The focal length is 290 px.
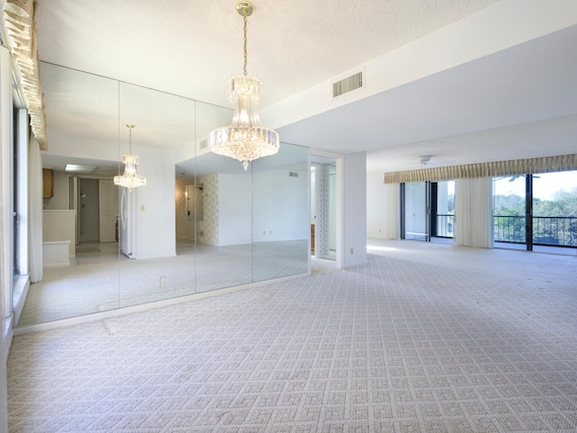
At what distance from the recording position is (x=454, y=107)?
3543mm

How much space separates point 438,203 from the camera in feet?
37.2

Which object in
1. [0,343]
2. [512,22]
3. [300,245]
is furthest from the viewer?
[300,245]

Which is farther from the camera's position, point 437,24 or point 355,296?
point 355,296

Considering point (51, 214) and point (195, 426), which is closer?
point (195, 426)

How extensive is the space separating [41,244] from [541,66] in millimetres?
5433

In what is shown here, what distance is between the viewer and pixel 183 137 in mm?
4036

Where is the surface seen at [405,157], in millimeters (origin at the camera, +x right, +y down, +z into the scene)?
(3359, -1693, 8342)

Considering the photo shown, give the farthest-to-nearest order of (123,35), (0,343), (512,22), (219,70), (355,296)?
1. (355,296)
2. (219,70)
3. (123,35)
4. (512,22)
5. (0,343)

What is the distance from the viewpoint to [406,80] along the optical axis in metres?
2.80

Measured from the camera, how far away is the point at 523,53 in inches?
91.4

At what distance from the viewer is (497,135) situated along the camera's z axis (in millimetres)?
5829

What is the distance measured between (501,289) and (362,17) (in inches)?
171

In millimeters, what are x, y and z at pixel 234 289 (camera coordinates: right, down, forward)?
(-821, 1114, 4368)

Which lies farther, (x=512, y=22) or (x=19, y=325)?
(x=19, y=325)

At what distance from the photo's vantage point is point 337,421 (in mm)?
1681

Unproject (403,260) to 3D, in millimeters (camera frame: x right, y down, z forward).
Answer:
(2812, 1076, 7107)

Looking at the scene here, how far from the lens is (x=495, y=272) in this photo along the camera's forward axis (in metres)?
5.68

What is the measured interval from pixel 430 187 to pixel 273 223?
8057 millimetres

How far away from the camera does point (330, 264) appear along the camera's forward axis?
21.7 feet

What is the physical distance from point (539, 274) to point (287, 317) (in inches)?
206

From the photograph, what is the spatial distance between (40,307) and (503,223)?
39.3 ft

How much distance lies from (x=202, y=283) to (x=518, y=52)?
428 cm
